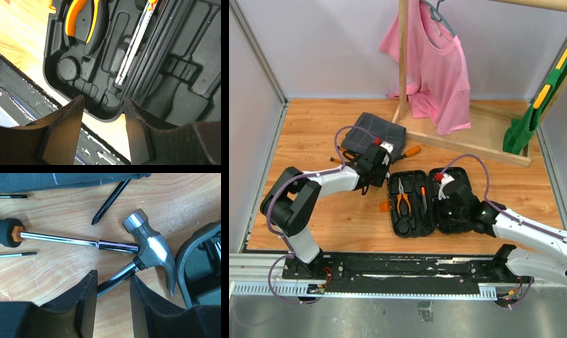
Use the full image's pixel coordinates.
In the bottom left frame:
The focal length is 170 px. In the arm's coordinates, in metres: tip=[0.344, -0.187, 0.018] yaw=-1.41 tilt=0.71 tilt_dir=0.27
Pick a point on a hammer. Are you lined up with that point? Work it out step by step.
Hammer: pixel (152, 248)
Where the gripper would land if it went straight down: (114, 276)
Gap right in the picture ~ 0.031 m
Gap up in the picture ~ 0.027 m
Picture right, in the arm's axes = (cos(yaw), sin(yaw)) = (cos(-1.41), sin(-1.41)) = (0.160, -0.987)
Picture up, in the arm's axes = (-sin(yaw), cos(yaw)) = (0.987, 0.160)
Move = gap right * picture right + gap up * picture up = 0.031 * (0.160, -0.987) + 0.027 * (0.987, 0.160) = (0.032, -0.026) m
New position = tip + move = (0.344, -0.187) + (0.032, -0.026) = (0.376, -0.213) m
Length of the move = sqrt(0.032**2 + (-0.026)**2) = 0.041 m
Lined up (within 0.02 m)? 0.041 >= 0.02, so no
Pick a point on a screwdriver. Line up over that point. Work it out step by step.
Screwdriver: pixel (57, 238)
Where the gripper would land if it went straight down: (114, 276)
Gap right in the picture ~ -0.050 m
Gap up in the picture ~ 0.032 m
Picture right, in the arm's axes = (cos(yaw), sin(yaw)) = (cos(-1.41), sin(-1.41)) = (0.160, -0.987)
Picture up, in the arm's axes = (-sin(yaw), cos(yaw)) = (0.987, 0.160)
Move = gap right * picture right + gap up * picture up = -0.050 * (0.160, -0.987) + 0.032 * (0.987, 0.160) = (0.024, 0.054) m
New position = tip + move = (0.344, -0.187) + (0.024, 0.054) = (0.368, -0.133) m
Length of the move = sqrt(0.024**2 + 0.054**2) = 0.059 m
Lined up before the move (within 0.02 m)? 0.059 >= 0.02, so no
